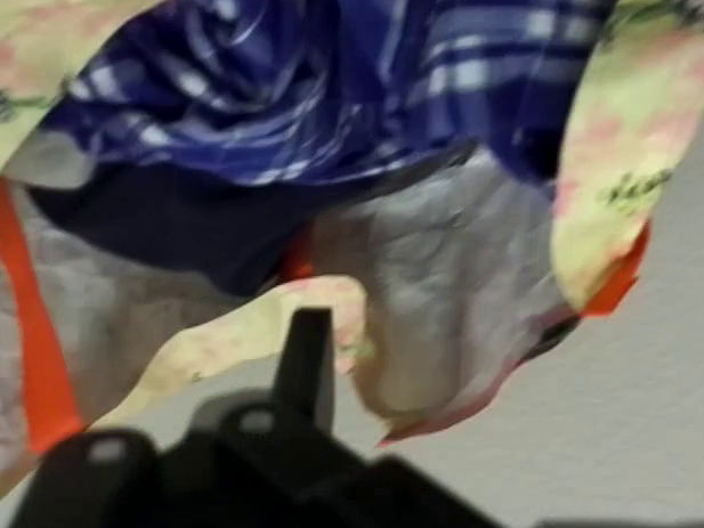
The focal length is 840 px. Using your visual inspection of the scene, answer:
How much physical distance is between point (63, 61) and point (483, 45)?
0.141 m

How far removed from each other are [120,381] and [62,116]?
0.783ft

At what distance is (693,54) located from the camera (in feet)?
0.718

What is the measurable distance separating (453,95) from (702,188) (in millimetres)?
319

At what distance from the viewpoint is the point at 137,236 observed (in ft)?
1.745

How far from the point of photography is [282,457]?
0.108 metres

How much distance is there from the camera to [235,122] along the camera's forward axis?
0.329 m

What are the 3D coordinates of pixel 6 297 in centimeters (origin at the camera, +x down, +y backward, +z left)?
(2.1, -54.2, 21.7)

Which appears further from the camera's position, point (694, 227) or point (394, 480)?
point (694, 227)

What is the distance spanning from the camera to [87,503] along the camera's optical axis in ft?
0.326

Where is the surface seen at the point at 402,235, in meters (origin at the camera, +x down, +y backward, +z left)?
(-0.019, -0.549, -0.034)

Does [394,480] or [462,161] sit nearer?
[394,480]

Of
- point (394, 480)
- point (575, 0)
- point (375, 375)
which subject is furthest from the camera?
point (375, 375)

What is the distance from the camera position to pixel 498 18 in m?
0.257

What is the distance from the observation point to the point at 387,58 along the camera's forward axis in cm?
29.9

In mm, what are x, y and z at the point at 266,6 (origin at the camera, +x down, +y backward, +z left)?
(-94, -306, 31)

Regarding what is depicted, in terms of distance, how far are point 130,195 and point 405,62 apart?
268mm

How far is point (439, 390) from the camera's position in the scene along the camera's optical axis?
1.511 ft

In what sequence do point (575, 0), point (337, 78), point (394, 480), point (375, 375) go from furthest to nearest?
point (375, 375)
point (337, 78)
point (575, 0)
point (394, 480)

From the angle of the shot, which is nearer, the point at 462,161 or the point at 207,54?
the point at 207,54

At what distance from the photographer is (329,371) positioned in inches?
5.54

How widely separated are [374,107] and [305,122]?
0.102ft

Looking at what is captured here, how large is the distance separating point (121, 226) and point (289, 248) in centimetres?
10.5
